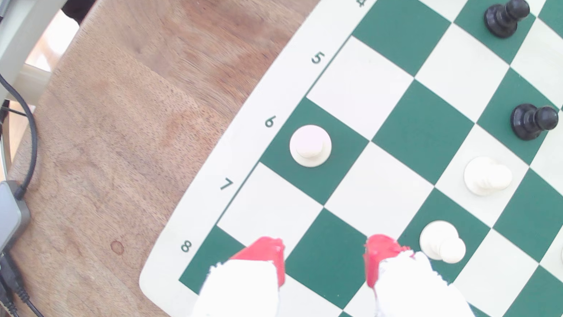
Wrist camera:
Q: Can you tell how far the pawn at (310, 145) is from the camera, in centimeters?
A: It's about 19.9 centimeters away.
Q: Would you say the pawn at (310, 145) is wider than 4.5 centimeters? True or false?
A: false
